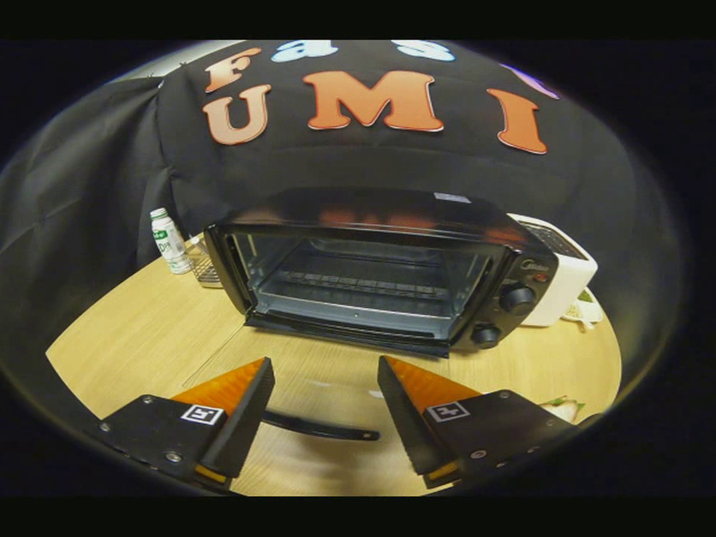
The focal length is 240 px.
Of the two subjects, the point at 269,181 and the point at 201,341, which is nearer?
the point at 201,341

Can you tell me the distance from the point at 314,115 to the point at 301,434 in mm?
811

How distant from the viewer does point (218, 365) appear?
0.269 meters

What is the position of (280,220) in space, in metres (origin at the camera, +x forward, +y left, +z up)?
(0.221, 0.073, 0.054)

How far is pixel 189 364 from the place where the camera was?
0.264 m

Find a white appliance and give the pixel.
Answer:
(561, 276)

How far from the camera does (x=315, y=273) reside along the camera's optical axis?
411 millimetres

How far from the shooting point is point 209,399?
0.256 feet

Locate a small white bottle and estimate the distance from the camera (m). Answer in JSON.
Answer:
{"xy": [171, 240], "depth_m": 0.424}

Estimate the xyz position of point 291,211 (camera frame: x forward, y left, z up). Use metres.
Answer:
(0.251, 0.071, 0.072)

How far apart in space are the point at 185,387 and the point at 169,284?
0.347 metres

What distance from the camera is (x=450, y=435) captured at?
5.7cm

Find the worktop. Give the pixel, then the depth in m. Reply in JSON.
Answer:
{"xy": [141, 335], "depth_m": 0.299}

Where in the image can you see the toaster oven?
[378,268]

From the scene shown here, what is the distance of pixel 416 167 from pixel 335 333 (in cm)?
55.9

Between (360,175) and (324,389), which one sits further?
(360,175)

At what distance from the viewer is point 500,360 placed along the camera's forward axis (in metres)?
0.273

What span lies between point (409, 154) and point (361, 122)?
168 millimetres

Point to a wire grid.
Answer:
(205, 266)

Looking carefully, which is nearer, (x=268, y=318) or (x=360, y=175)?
(x=268, y=318)

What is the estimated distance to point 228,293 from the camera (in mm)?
309

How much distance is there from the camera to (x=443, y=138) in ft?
1.780

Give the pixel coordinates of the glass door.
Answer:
[312, 388]
